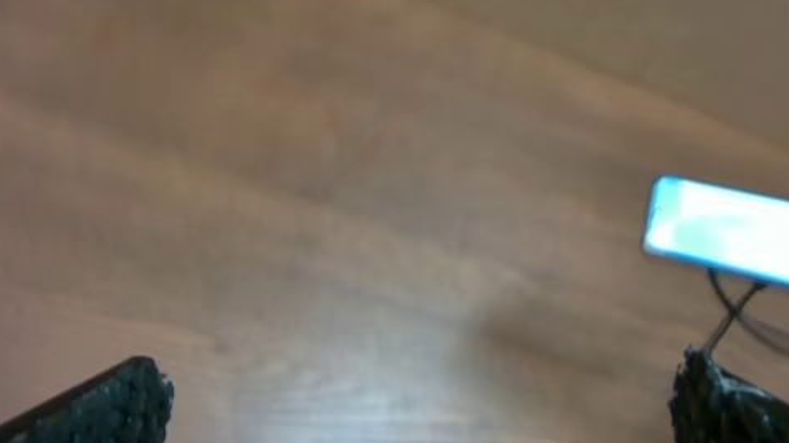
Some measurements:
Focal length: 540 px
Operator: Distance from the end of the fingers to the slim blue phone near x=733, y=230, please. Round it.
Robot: The gap from the gripper tips to the slim blue phone near x=733, y=230 is around 36 cm.
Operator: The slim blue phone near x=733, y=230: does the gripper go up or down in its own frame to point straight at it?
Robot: In the gripper frame, pointing straight at the slim blue phone near x=733, y=230 requires the gripper to move down.
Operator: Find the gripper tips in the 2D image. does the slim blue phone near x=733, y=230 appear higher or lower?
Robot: In the 2D image, the slim blue phone near x=733, y=230 appears higher than the gripper tips.
